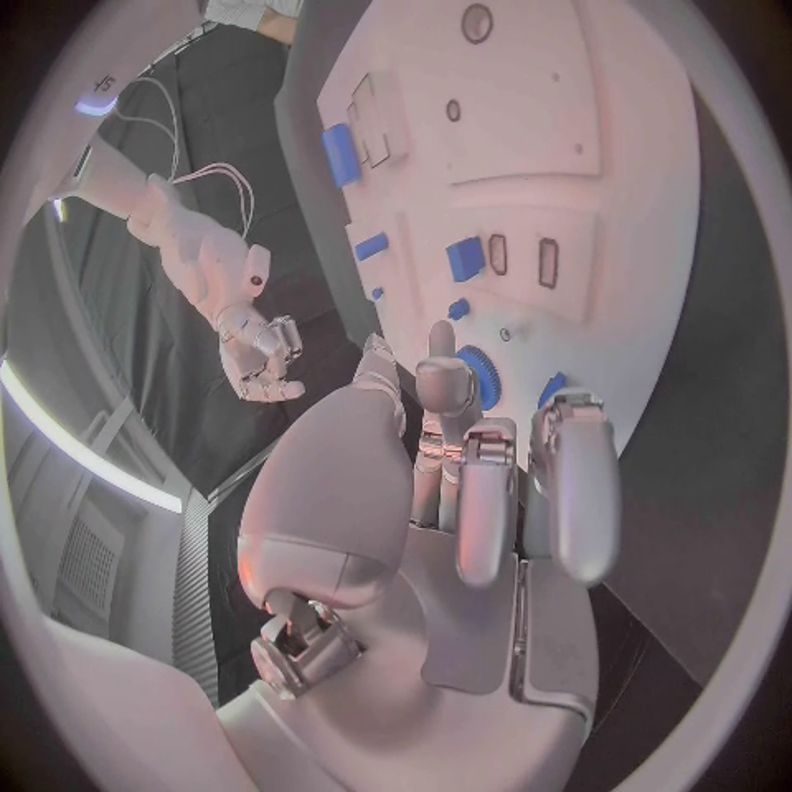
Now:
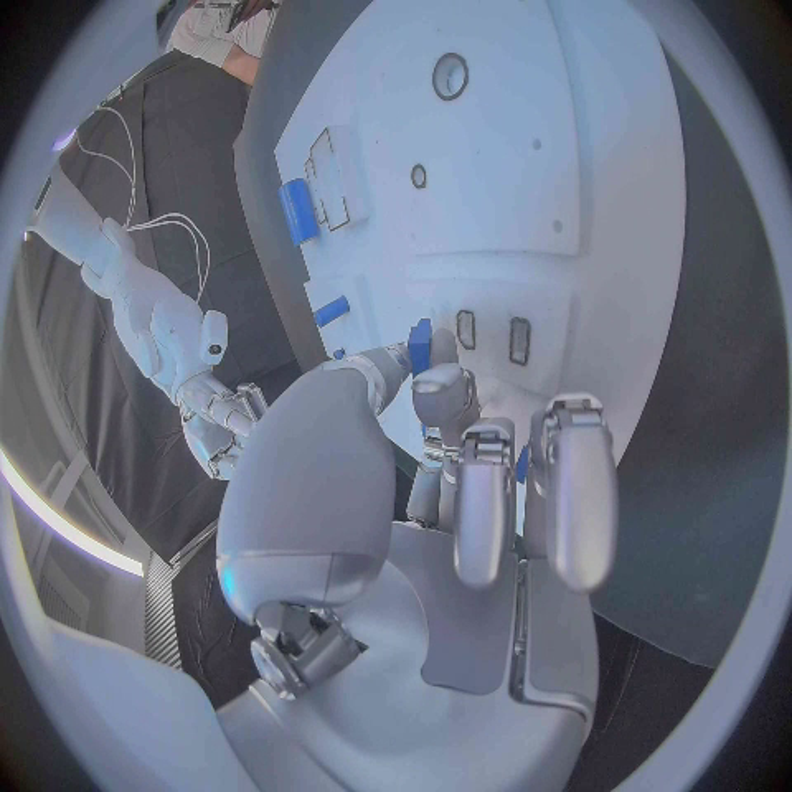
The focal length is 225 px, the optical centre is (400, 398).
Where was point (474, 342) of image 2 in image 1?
[505, 266]
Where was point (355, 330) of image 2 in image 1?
[393, 263]
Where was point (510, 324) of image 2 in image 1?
[539, 245]
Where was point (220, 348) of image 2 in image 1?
[261, 281]
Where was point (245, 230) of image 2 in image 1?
[285, 182]
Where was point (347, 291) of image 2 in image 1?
[386, 226]
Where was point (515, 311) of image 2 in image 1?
[544, 232]
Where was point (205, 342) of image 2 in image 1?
[247, 272]
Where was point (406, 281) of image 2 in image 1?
[443, 211]
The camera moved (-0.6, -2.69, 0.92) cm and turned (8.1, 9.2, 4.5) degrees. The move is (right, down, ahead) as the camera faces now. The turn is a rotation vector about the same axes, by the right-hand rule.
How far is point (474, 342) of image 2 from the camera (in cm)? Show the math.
Same point in image 1: (505, 266)
Lens distortion: too large to triangulate
Depth by eye: about 14.5 cm
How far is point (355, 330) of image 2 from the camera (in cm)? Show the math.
Same point in image 1: (393, 263)
Lens distortion: too large to triangulate
Depth by eye: about 25.6 cm
